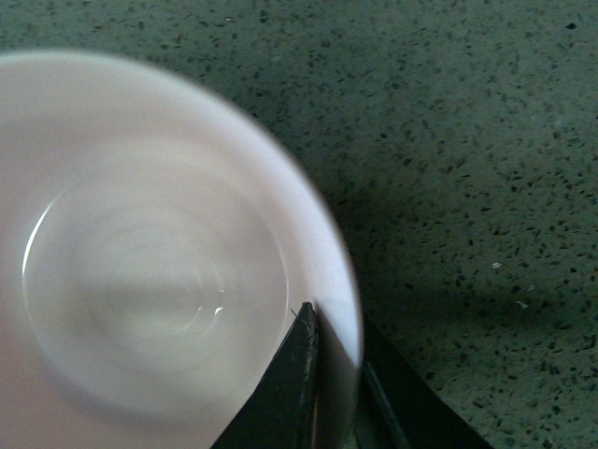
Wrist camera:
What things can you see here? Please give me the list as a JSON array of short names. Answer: ["white bowl", "dark gripper fingers", "speckled grey-green surface"]
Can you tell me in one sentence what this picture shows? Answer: A close, slightly blurry view from above shows dark gripper fingers at the rim of an empty, smooth white bowl on a speckled grey-green surface.
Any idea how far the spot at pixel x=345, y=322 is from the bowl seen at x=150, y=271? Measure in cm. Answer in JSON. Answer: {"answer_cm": 7.0}
